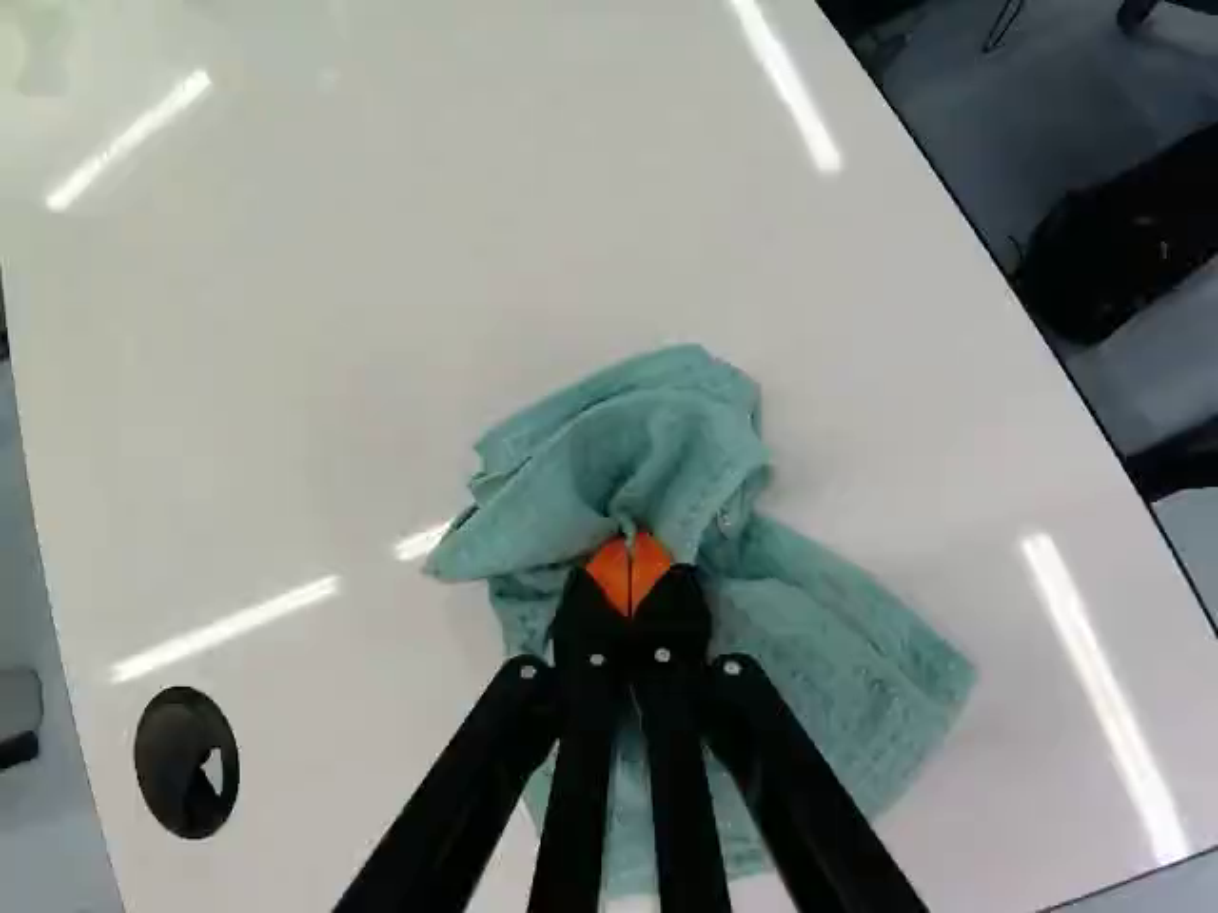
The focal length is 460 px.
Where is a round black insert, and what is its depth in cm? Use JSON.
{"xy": [187, 771], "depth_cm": 25.1}
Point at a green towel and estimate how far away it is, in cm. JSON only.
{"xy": [649, 446], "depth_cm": 17.2}
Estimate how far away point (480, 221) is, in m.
0.247
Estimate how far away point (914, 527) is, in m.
0.190
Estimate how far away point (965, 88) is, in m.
0.930
